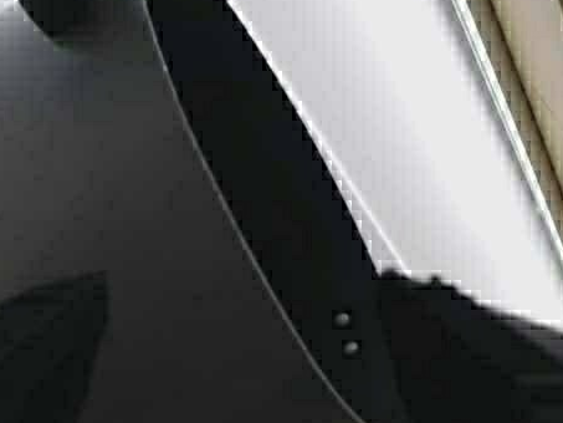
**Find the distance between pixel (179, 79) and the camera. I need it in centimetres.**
approximately 49.5 cm

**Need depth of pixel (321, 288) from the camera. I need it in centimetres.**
approximately 54.2 cm

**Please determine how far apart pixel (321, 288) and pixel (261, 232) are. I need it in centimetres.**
approximately 5.4 cm

